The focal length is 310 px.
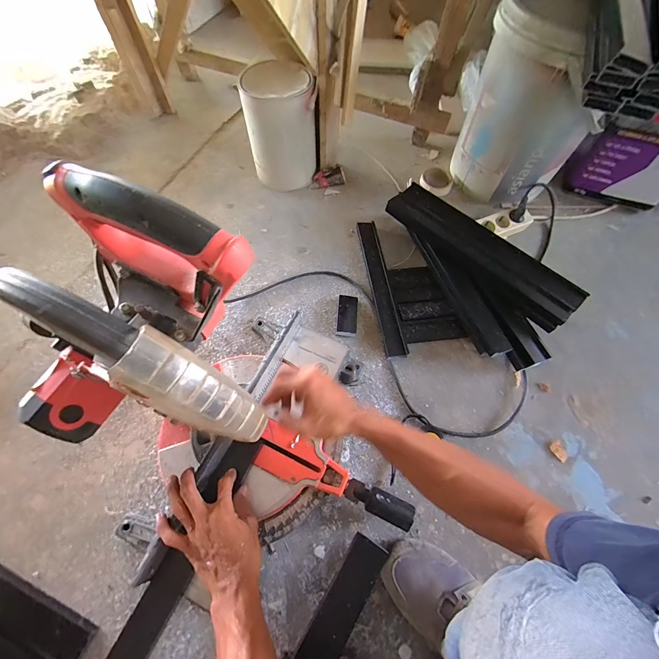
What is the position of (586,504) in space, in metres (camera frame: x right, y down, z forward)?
(0.443, 0.301, 0.541)

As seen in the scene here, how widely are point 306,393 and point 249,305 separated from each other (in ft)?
1.227

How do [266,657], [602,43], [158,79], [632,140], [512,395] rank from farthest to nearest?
1. [158,79]
2. [632,140]
3. [512,395]
4. [602,43]
5. [266,657]

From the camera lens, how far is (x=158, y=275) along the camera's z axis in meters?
0.311

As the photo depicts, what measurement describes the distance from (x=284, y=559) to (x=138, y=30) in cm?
126.6

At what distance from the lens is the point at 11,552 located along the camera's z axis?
501mm

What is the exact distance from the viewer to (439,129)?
2.870 ft

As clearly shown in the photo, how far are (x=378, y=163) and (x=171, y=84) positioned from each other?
77.2cm

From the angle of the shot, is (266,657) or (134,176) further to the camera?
(134,176)

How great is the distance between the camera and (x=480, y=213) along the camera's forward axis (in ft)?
2.819

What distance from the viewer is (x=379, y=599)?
484 millimetres

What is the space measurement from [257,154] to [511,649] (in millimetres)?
933

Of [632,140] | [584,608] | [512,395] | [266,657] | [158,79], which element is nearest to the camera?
[584,608]

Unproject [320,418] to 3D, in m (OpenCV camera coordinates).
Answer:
(-0.012, 0.112, 0.395)

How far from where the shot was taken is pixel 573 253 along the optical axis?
754mm

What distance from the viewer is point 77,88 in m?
0.891

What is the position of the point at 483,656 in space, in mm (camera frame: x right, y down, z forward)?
(86, 182, 175)

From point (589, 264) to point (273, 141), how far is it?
0.795 metres

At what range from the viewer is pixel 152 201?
8.86 inches

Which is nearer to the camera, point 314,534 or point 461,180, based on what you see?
point 314,534

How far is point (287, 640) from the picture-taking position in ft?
1.516

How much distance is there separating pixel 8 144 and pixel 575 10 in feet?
4.445

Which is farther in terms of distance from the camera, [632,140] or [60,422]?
[632,140]
